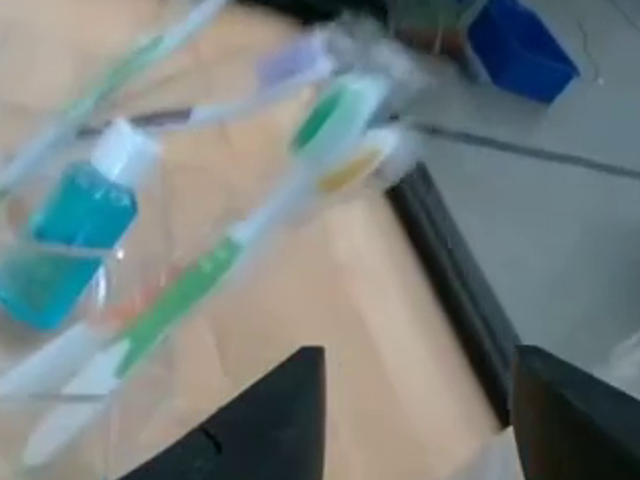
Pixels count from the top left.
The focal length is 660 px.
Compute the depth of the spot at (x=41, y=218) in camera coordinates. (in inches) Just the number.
11
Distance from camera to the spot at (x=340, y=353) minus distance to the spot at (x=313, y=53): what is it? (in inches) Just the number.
5
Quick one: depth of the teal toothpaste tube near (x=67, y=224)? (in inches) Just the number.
10
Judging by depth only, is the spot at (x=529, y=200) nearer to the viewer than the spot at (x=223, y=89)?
no
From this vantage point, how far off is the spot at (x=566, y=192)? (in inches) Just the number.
104
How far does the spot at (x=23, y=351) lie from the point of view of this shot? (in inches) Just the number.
11
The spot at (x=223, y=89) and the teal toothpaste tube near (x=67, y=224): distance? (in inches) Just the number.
9
